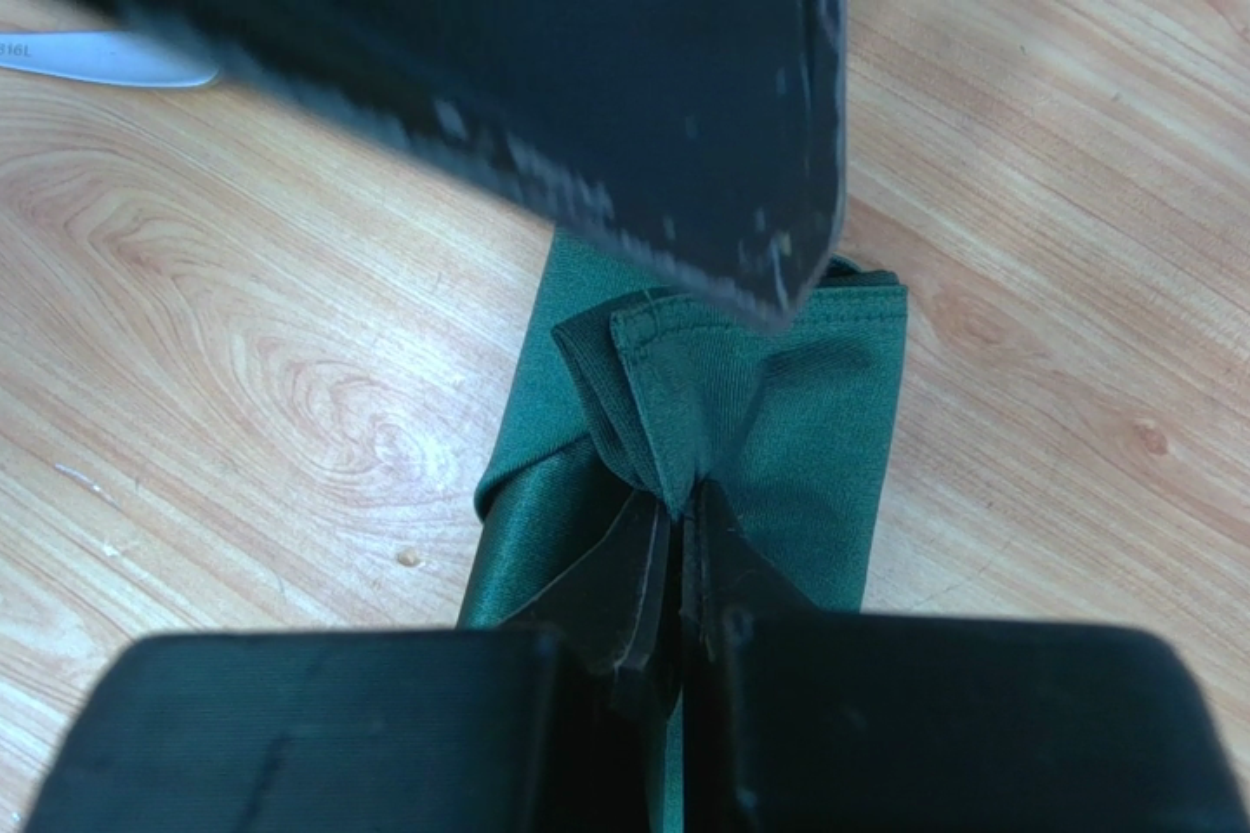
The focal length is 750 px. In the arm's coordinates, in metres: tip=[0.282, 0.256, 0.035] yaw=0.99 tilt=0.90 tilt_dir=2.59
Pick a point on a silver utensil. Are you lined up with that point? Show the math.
Silver utensil: pixel (122, 59)
Going straight down, the gripper lands at: (677, 489)
Offset right in the picture: about -0.132 m
Offset up in the picture: about 0.103 m
Picture right, in the arm's axes = (cos(yaw), sin(yaw)) = (cos(0.99), sin(0.99)) = (0.549, 0.836)
Picture up, in the arm's axes = (-sin(yaw), cos(yaw)) = (-0.836, 0.549)
Move = offset right * picture right + offset up * picture up = -0.132 * (0.549, 0.836) + 0.103 * (-0.836, 0.549) = (-0.159, -0.054) m
New position = tip + move = (0.282, 0.256) + (-0.159, -0.054) = (0.123, 0.202) m
Length of the move = sqrt((-0.159)^2 + (-0.054)^2) = 0.168 m
Lined up (within 0.02 m)? 0.168 >= 0.02, so no
